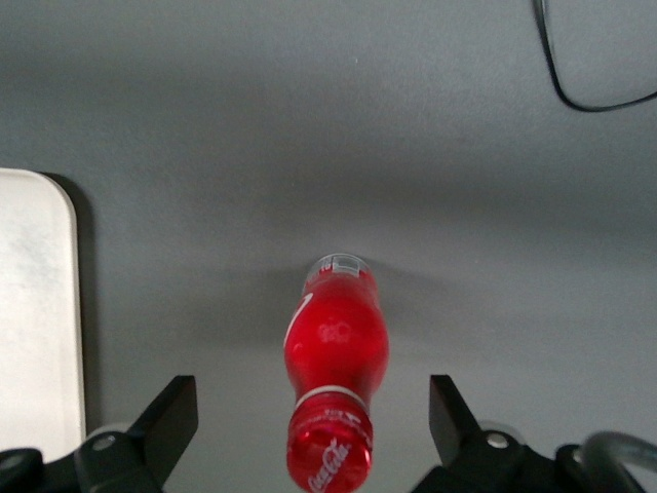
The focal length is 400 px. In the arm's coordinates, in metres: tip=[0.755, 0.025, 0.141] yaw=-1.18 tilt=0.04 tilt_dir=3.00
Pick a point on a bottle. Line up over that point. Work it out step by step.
Bottle: at (336, 386)
Going straight down, the gripper lands at: (308, 383)
Error right in the picture ≈ 0.011 m
Error up in the picture ≈ 0.009 m
Picture right, in the arm's axes = (cos(yaw), sin(yaw)) = (cos(-1.18), sin(-1.18)) = (0.381, -0.925)
Picture up, in the arm's axes = (-sin(yaw), cos(yaw)) = (0.925, 0.381)
Move = error right × picture right + error up × picture up = 0.011 × (0.381, -0.925) + 0.009 × (0.925, 0.381) = (0.013, -0.007) m
New position = tip + move = (0.755, 0.025) + (0.013, -0.007) = (0.768, 0.018) m
Length of the move = √(0.013² + (-0.007)²) = 0.015 m
Lined up to begin with (within 0.02 m)? 0.015 < 0.02, so yes
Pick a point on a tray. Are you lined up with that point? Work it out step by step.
Tray: at (36, 309)
Going straight down, the gripper lands at: (308, 383)
Error right in the picture ≈ -0.221 m
Error up in the picture ≈ -0.013 m (as if seen from straight overhead; perspective puts the point's pixel above the landing spot)
Picture right, in the arm's axes = (cos(yaw), sin(yaw)) = (cos(-1.18), sin(-1.18)) = (0.381, -0.925)
Picture up, in the arm's axes = (-sin(yaw), cos(yaw)) = (0.925, 0.381)
Move = error right × picture right + error up × picture up = -0.221 × (0.381, -0.925) + (-0.013) × (0.925, 0.381) = (-0.096, 0.199) m
New position = tip + move = (0.755, 0.025) + (-0.096, 0.199) = (0.659, 0.224) m
Length of the move = √((-0.096)² + 0.199²) = 0.221 m
Lined up (within 0.02 m)? 0.221 ≥ 0.02, so no
